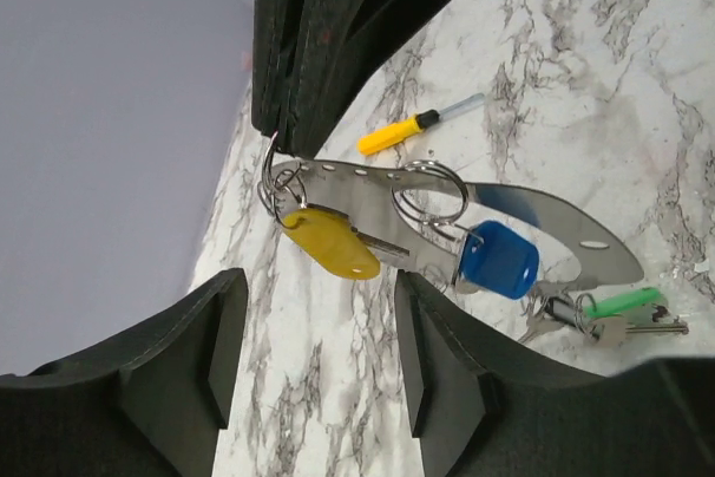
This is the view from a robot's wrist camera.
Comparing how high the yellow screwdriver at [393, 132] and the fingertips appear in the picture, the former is higher.
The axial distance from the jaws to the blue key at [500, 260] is 0.9 cm.
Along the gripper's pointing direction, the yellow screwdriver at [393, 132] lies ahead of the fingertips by 28.4 cm.
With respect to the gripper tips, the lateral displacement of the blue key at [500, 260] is 6.0 cm to the right.
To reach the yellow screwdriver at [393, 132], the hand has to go right.
